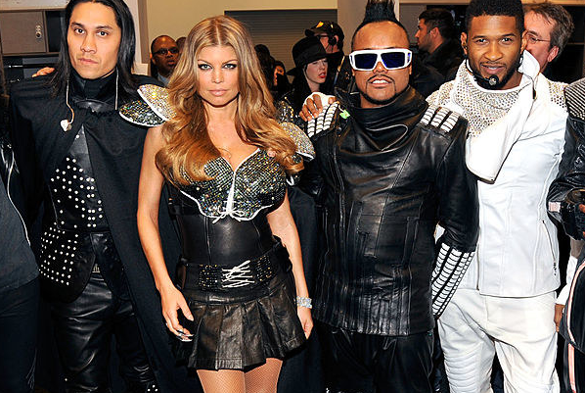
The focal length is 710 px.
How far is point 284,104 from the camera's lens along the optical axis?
2.44 m

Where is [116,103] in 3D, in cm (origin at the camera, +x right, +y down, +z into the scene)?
(-56, -29, 231)

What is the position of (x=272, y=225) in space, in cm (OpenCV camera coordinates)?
(-7, 10, 236)

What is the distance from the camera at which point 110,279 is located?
2.31m

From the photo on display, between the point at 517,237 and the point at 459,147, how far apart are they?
0.39 m

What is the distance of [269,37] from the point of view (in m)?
10.3

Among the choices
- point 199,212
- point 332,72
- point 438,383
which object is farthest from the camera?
point 332,72

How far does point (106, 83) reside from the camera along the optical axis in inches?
90.6

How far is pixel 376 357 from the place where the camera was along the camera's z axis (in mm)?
2274

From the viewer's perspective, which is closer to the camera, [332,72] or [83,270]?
[83,270]

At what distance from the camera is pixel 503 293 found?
2.34 metres

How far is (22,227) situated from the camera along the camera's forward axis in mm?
2287

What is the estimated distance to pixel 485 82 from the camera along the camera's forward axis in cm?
231

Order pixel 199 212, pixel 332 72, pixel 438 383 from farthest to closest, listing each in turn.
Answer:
1. pixel 332 72
2. pixel 438 383
3. pixel 199 212

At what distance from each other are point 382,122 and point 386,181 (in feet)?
0.59

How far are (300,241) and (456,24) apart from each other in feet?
9.07

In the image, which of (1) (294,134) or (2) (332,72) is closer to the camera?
(1) (294,134)

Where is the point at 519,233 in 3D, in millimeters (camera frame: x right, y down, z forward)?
(745, 122, 2320)

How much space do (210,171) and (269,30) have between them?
851cm

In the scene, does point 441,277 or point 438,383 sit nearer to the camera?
point 441,277

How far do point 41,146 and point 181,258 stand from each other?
1.90 ft

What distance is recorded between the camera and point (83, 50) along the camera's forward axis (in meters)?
2.24

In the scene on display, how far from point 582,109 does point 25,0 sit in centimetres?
559
